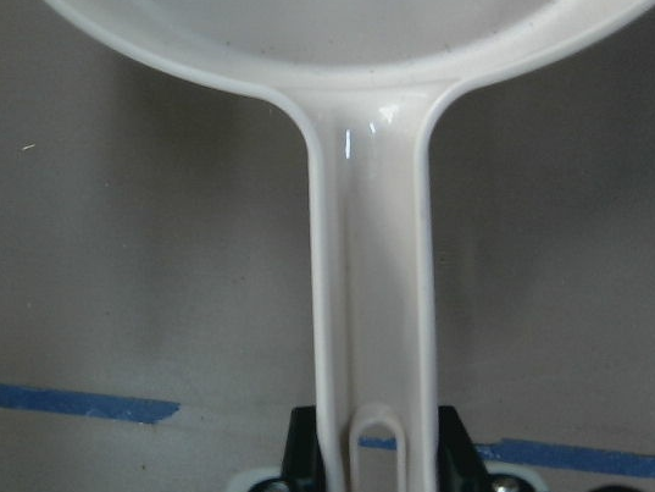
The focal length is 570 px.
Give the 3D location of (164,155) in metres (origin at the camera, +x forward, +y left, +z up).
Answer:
(0.215, 0.062, 0.034)

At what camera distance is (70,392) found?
0.23m

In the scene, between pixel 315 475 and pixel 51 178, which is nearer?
pixel 315 475

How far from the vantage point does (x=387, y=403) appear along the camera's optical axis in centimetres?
15.3

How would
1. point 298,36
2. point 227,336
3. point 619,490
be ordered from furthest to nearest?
1. point 227,336
2. point 298,36
3. point 619,490

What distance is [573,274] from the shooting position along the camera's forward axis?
215mm

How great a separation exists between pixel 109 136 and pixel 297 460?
0.481 feet

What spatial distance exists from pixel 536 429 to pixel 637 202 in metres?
0.10

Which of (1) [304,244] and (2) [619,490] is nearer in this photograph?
(2) [619,490]

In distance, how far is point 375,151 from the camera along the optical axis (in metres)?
0.16

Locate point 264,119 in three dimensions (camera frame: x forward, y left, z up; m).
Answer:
(0.211, 0.024, 0.047)

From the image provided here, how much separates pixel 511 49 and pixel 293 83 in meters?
0.07

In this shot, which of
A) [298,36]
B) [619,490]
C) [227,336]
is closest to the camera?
[619,490]

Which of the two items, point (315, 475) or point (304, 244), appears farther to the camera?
point (304, 244)

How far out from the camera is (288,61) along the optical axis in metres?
0.20

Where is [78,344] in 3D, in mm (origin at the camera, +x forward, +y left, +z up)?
(230, 101, -40)

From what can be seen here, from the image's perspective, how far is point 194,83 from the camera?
21.1 cm

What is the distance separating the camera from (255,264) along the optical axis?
221 millimetres

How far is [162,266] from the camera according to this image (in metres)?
0.22

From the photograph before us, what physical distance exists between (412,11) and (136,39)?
94 mm

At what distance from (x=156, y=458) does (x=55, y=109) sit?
14.5 cm

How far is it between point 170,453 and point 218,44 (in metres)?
0.16

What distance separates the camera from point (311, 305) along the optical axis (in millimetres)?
223
